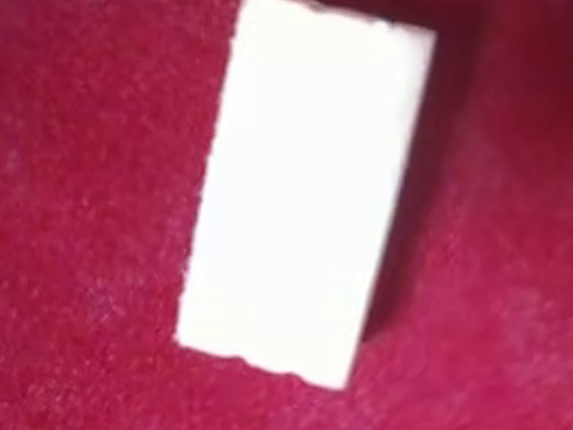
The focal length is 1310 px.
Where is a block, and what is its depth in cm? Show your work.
Location: (327, 83)
Edge pixels: (255, 363), (341, 10)
Size in pixels = sqrt((341 - 255)^2 + (363 - 10)^2) = 363 px
Physical size ≈ 6.6 cm
Depth = focal length * physical size / size in pixels = 1310 * 6.6 / 363 = 23.8 cm
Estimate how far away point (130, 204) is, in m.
0.267
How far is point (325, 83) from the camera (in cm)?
23.4
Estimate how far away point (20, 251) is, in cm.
27.1
